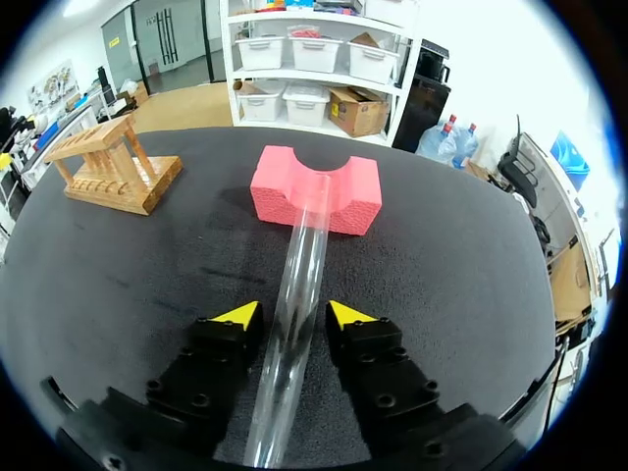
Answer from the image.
pink foam block pixel ... (280,197)
true distance the surface at (343,309) to the surface at (468,296) ... 0.121 m
